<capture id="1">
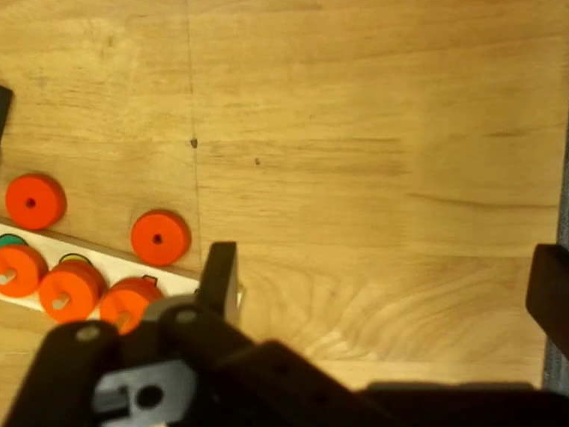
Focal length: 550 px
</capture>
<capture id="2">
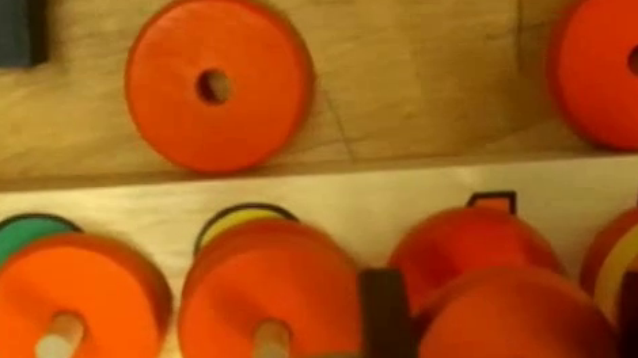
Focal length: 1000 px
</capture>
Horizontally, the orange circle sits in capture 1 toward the left.
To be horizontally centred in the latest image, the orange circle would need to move right.
